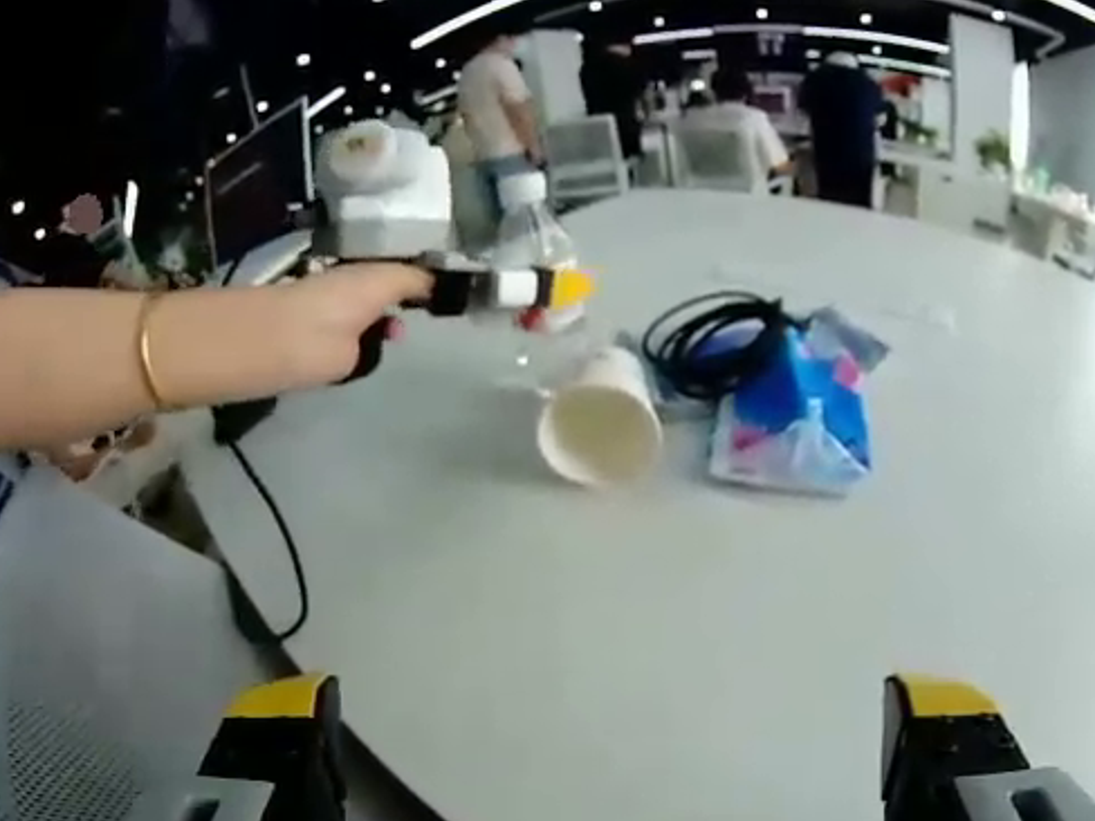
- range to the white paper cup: 28.3 centimeters
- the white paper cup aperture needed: 7.0 centimeters
